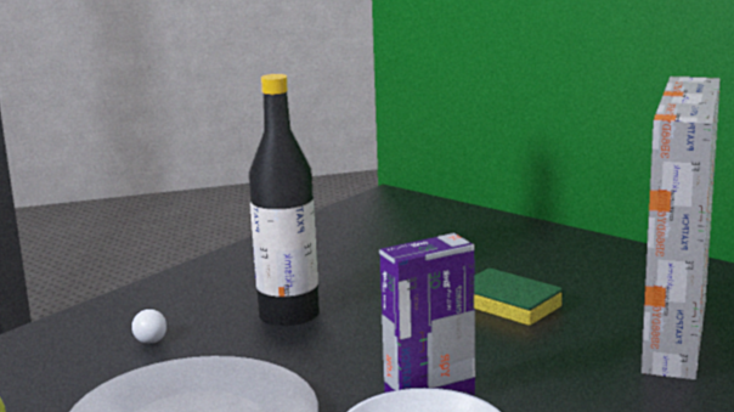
(1) What's the depth of the bottle near (282, 216) in this frame? [m] A rough figure will do.
Solution: ~1.3 m
(2) Estimate the true distance between the surface at (371, 287) and the box near (679, 225). [m] A rough figure will do.
Solution: ~0.5 m
(3) Checking: how far is the box near (679, 225) from my camera right now? [m] A rough figure will do.
Solution: ~1.1 m
(4) The surface at (371, 287) is how far from the camera? [m] A rough figure will do.
Solution: ~1.4 m
